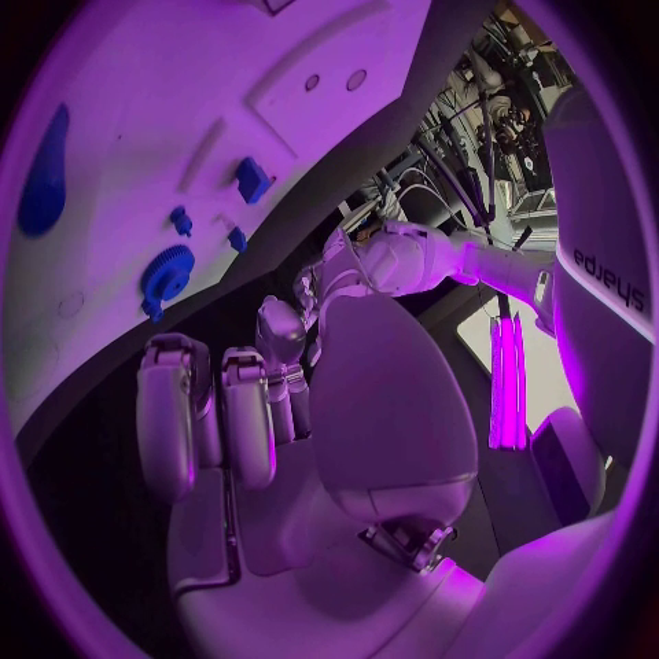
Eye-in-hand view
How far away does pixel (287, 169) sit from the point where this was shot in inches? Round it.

Approximately 7 inches.

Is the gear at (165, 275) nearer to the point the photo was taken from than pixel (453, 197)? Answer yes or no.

Yes.

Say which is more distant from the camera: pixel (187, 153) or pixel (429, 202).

Pixel (429, 202).

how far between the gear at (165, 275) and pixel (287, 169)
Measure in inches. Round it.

Approximately 6 inches.

